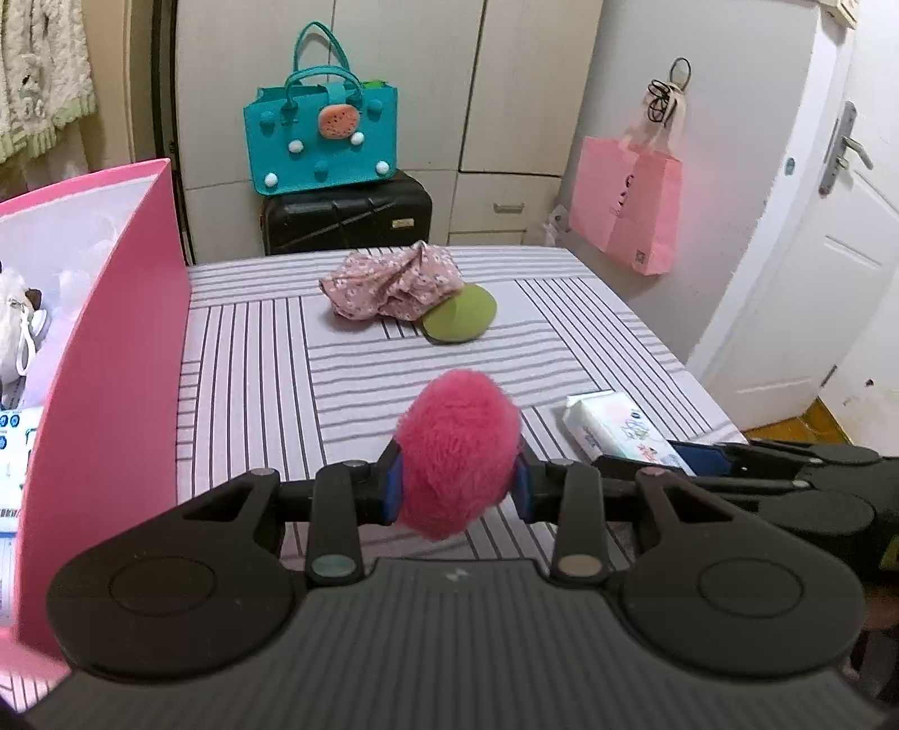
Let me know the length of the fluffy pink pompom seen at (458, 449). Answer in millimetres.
58
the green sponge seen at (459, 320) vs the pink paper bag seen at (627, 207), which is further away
pink paper bag
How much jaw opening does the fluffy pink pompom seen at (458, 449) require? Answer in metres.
0.038
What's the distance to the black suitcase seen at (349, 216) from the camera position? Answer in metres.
0.790
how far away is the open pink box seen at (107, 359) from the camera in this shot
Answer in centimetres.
11.3
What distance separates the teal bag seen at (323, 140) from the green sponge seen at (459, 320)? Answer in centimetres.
63.5
